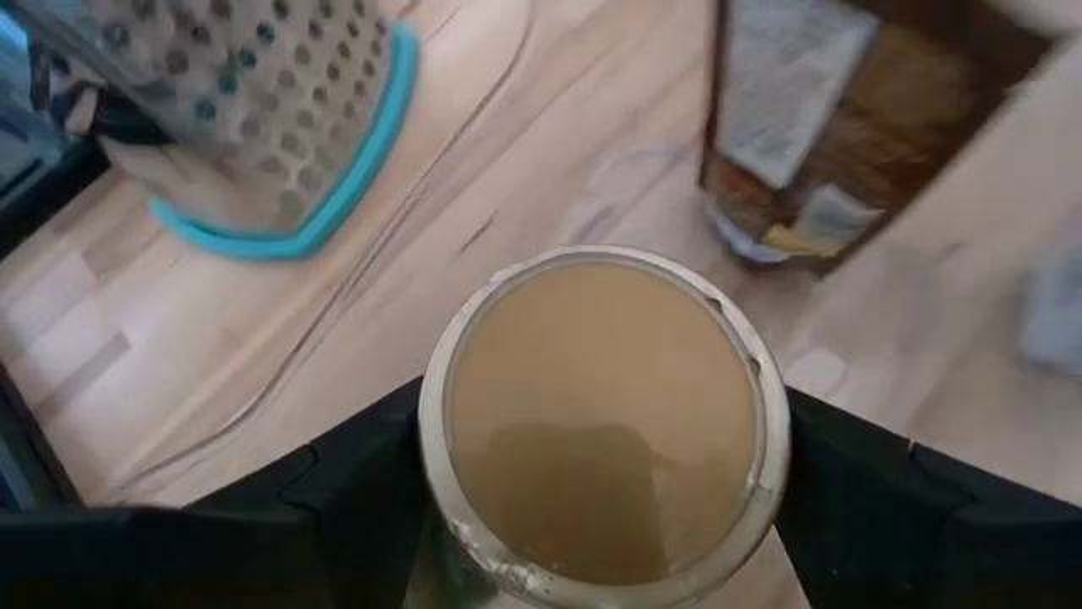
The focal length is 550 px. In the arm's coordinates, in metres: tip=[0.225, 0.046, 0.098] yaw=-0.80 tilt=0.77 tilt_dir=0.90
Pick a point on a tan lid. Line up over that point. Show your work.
Tan lid: pixel (602, 406)
Where the gripper would land: (596, 404)
Offset right in the picture ≈ 0.001 m
Offset up in the picture ≈ -0.006 m
Picture right, in the arm's axes = (cos(yaw), sin(yaw)) = (cos(-0.80), sin(-0.80)) = (0.697, -0.717)
Picture up, in the arm's axes = (-sin(yaw), cos(yaw)) = (0.717, 0.697)
Move = offset right × picture right + offset up × picture up = 0.001 × (0.697, -0.717) + (-0.006) × (0.717, 0.697) = (-0.004, -0.005) m
Target = tip + move = (0.225, 0.046) + (-0.004, -0.005) = (0.221, 0.041) m
Length of the move = √((-0.004)² + (-0.005)²) = 0.006 m
Lined up to begin with (within 0.02 m)? 0.006 < 0.02, so yes
